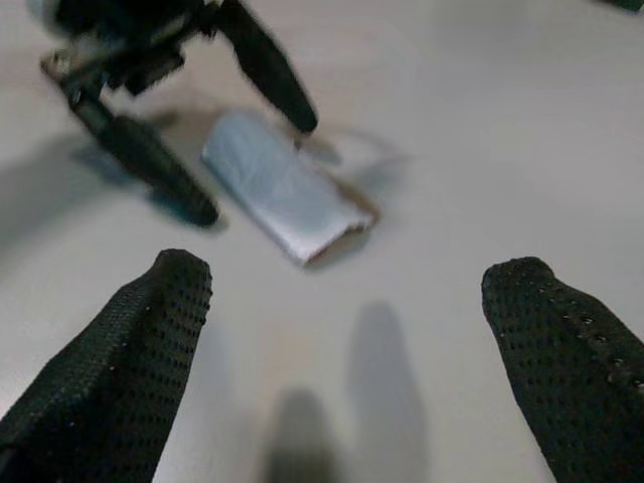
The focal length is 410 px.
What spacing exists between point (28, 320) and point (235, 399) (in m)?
0.083

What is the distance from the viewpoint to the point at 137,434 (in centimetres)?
6.5

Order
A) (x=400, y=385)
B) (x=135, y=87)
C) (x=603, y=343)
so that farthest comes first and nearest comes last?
(x=135, y=87) → (x=400, y=385) → (x=603, y=343)

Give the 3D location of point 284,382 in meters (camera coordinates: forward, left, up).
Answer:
(0.138, 0.012, -0.051)

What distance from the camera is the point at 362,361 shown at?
0.144m

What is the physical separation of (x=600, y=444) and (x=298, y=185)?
0.152 metres

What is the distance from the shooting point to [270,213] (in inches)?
7.33

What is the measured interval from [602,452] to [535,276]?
3.2 centimetres

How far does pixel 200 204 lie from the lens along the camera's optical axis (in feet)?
0.597

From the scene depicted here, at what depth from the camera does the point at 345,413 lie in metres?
0.132

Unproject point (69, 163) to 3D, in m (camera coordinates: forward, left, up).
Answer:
(0.212, 0.129, 0.036)

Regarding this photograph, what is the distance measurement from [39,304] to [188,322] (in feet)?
0.340

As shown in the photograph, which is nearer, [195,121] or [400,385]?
[400,385]

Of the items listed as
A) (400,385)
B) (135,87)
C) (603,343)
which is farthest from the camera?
(135,87)

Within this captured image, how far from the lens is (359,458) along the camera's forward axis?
0.123 metres

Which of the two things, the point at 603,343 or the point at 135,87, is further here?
the point at 135,87

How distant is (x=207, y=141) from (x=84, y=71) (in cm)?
6.2

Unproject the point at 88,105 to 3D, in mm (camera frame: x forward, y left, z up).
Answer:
(174, 98, 54)

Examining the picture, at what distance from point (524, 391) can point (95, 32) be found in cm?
20.3

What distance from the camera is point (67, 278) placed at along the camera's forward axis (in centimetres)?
16.2

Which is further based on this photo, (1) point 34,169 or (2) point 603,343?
(1) point 34,169

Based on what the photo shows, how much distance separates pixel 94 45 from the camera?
0.573ft

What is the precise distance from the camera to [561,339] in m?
0.069
